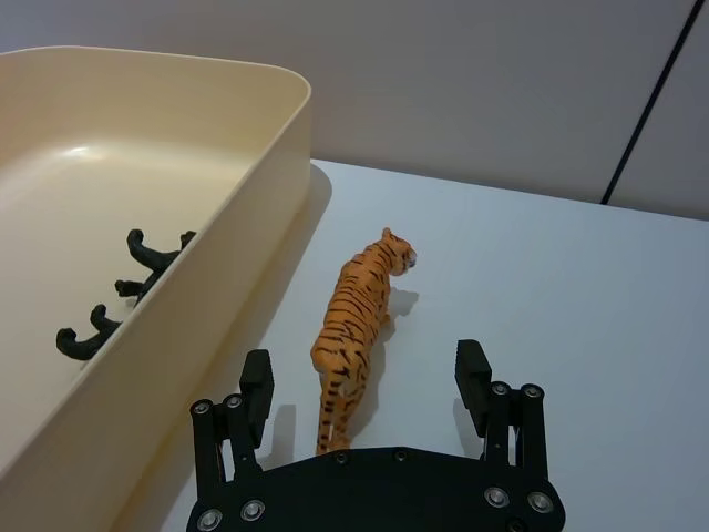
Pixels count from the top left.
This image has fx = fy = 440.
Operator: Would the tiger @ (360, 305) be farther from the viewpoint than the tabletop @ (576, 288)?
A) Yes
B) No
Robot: B) No
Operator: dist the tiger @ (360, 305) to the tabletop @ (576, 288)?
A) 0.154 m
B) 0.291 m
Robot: A) 0.154 m
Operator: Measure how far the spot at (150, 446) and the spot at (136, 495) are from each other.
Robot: 0.022 m
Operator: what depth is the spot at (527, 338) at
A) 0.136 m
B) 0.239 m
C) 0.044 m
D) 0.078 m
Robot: B) 0.239 m
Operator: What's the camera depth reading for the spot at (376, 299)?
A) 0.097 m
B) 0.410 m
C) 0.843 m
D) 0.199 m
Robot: D) 0.199 m
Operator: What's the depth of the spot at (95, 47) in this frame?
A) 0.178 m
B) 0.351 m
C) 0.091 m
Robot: B) 0.351 m
